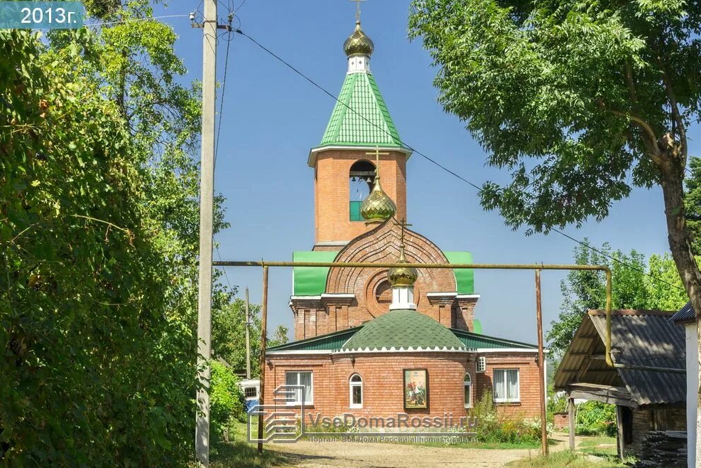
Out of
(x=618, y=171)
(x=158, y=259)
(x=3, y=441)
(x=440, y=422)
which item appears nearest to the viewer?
(x=3, y=441)

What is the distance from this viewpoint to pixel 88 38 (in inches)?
174

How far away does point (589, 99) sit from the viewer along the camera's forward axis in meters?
10.6

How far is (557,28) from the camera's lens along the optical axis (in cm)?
1071

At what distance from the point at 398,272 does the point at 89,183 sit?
27094 millimetres

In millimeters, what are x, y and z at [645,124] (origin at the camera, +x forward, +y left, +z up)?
(11388, -3927, 1452)

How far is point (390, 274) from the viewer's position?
107 feet

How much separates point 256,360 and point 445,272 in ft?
78.3

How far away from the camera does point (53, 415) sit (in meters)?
3.97

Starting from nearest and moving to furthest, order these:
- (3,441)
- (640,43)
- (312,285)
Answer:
(3,441) < (640,43) < (312,285)

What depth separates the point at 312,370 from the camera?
31741 millimetres

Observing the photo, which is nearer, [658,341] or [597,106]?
[597,106]

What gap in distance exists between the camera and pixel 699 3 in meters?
11.7

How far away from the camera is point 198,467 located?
11.6 meters

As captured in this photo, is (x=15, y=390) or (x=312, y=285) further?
(x=312, y=285)

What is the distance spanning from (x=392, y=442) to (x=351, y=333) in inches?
240

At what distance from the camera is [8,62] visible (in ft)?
12.4

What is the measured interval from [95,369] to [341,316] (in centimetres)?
3060

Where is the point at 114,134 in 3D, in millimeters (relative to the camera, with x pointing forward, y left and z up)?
(6659, 1821, 766)

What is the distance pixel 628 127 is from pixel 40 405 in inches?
401

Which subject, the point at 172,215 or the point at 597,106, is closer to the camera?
the point at 597,106

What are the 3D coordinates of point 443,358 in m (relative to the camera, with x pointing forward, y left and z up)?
(28.76, -3.11, -4.17)

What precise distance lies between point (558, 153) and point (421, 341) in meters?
18.0
